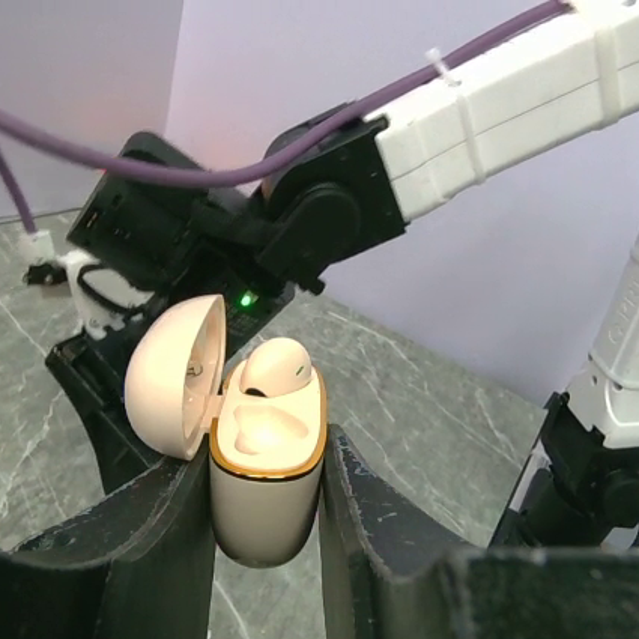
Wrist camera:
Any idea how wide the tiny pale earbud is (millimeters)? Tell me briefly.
15 mm
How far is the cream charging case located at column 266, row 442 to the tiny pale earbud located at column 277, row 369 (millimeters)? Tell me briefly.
Around 22 mm, point to point.
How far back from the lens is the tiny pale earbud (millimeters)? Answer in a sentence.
The camera is 130 mm from the tiny pale earbud.
